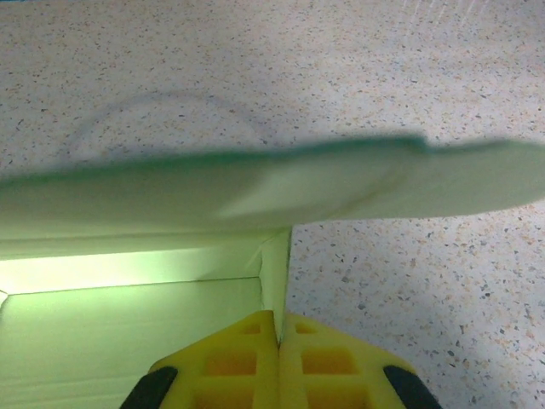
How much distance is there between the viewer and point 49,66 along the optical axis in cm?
29.1

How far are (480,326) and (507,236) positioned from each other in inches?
2.58

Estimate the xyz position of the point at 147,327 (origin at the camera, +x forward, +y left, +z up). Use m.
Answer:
(0.178, 0.068, -0.064)

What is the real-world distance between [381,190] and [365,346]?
17.3 cm

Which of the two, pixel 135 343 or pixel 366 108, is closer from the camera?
pixel 135 343

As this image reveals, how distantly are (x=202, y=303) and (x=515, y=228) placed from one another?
0.203 metres

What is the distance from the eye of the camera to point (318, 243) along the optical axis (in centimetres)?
20.7

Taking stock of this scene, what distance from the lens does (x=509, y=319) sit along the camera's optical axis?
18.5 cm

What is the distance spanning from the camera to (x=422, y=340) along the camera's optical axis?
0.586 ft

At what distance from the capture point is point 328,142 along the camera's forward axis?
0.802ft

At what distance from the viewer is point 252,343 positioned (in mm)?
73

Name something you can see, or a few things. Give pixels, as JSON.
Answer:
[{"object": "overhanging lid", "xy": [256, 192]}]

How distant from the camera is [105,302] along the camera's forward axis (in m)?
0.184

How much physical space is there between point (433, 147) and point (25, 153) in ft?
0.982

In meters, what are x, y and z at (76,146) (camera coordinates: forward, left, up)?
(0.245, 0.146, 0.046)

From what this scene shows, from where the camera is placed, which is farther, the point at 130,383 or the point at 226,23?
the point at 226,23

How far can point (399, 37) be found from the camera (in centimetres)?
31.9

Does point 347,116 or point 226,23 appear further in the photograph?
point 226,23
